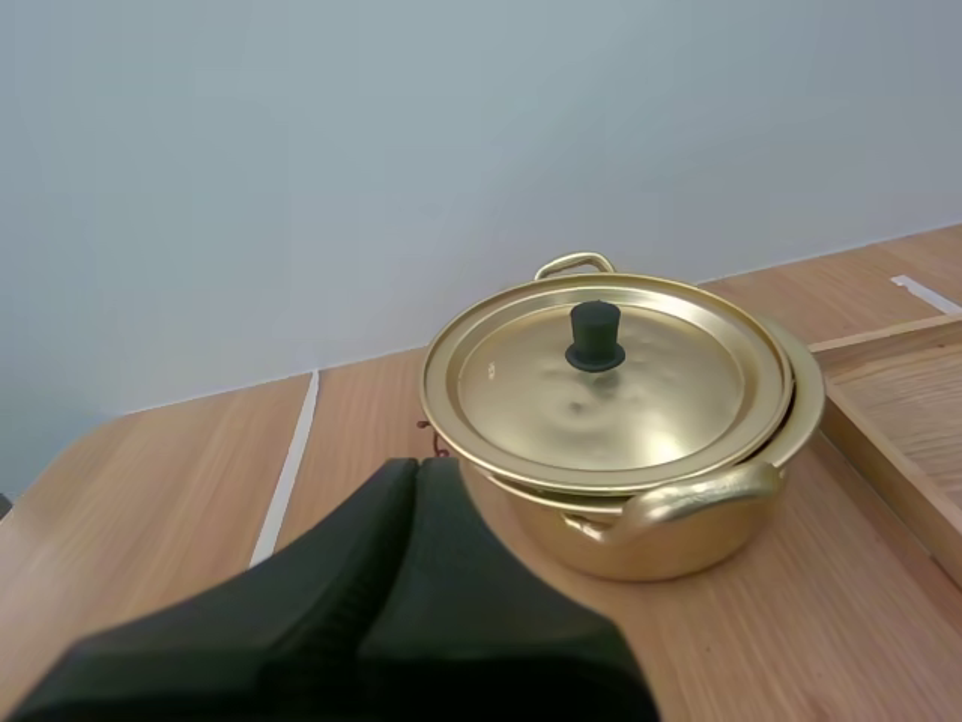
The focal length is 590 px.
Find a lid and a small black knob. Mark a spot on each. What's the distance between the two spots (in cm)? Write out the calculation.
Lid: pixel (609, 382), depth ≈ 26.1 cm
Small black knob: pixel (595, 352), depth ≈ 26.6 cm
Difference across the image ≈ 1.4 cm
Depth difference = 26.6 - 26.1 = 0.5 cm
Total distance = √(difference across the image² + depth difference²) = √(1.4² + 0.5²) = 1.5 cm
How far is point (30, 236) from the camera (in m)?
0.42
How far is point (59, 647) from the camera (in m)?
0.30
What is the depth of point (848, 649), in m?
0.22
